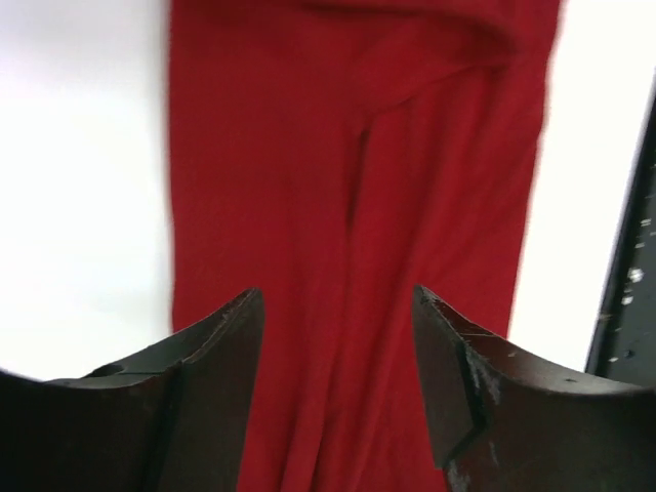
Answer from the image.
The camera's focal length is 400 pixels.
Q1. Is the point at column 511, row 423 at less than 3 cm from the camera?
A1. no

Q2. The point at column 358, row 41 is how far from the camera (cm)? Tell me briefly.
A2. 24.0 cm or so.

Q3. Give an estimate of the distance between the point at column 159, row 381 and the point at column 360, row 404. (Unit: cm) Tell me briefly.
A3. Approximately 23.6 cm.

